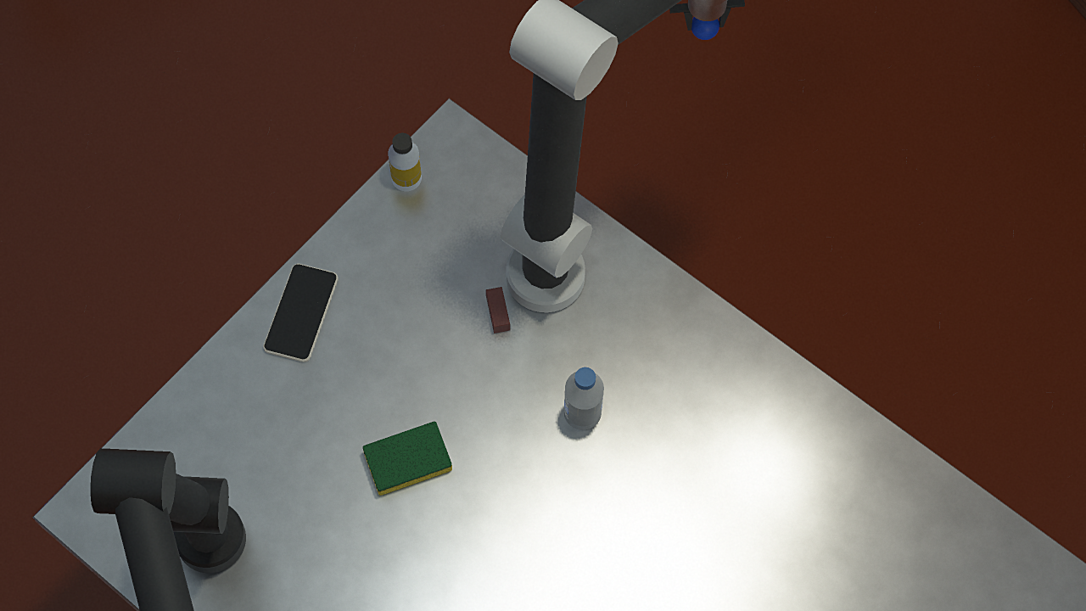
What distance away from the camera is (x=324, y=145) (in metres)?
3.69

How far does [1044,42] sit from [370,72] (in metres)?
1.40

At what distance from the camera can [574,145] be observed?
95.36 inches

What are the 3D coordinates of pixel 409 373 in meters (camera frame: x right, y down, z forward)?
(-0.201, 0.103, 2.747)

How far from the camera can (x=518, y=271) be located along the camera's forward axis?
2781mm

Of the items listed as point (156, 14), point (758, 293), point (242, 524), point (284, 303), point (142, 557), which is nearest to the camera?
point (142, 557)

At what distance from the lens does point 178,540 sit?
259.8 centimetres

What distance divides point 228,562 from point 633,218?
4.326 feet

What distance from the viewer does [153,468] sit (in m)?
2.10

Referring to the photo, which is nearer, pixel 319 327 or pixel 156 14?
pixel 319 327

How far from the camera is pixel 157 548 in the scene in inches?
81.99

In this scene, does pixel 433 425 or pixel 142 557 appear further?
pixel 433 425

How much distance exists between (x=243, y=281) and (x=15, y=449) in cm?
53.1

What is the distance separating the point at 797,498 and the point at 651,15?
76.3cm

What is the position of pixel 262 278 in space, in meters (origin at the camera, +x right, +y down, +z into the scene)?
(-0.547, -0.052, 3.563)

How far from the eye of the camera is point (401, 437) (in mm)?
2678

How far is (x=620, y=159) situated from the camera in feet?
12.08

